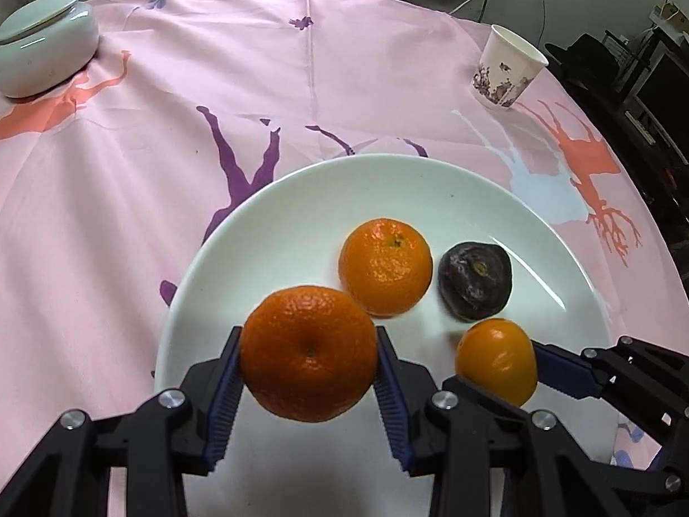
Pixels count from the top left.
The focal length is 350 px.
camera to the white plate distance pls
Answer in centimeters. Leave out the unit.
16.3

Which is the more faraway one, the pink patterned cloth or the bumpy orange mandarin?
pink patterned cloth

Can you see whether the dark purple fruit or the paper cup is farther from the camera?
paper cup

Grasp planning: width of the bumpy orange mandarin (centimeters)? Leave out the unit.
4.2

